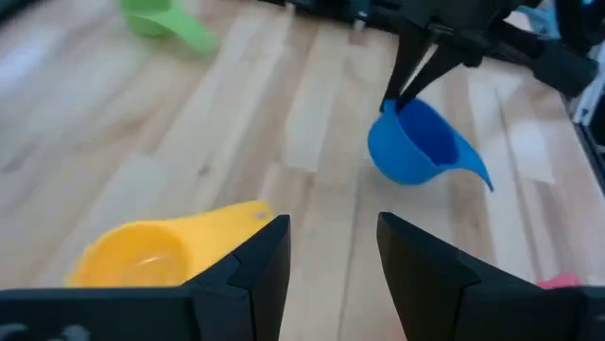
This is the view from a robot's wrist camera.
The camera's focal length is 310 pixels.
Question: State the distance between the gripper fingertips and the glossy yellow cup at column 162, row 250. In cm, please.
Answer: ~16.8 cm

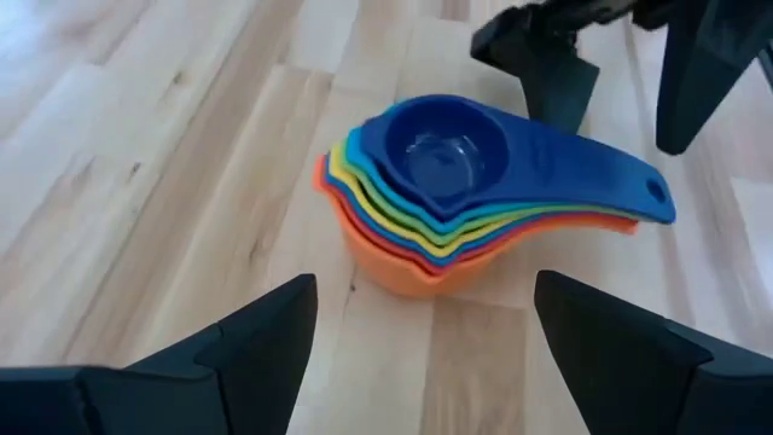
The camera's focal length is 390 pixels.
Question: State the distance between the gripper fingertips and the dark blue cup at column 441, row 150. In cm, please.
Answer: ~7.9 cm

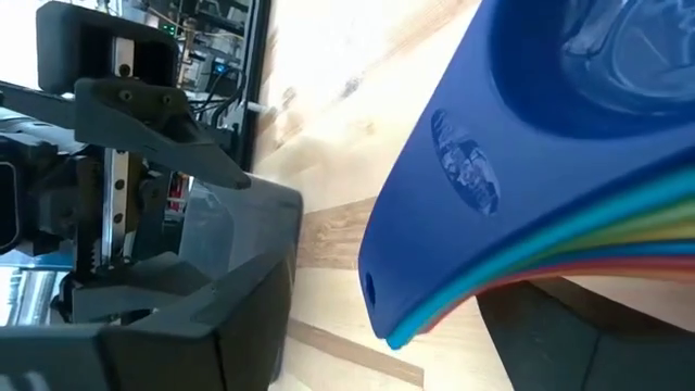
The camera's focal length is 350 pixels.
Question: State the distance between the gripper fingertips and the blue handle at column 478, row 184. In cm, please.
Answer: ~5.2 cm

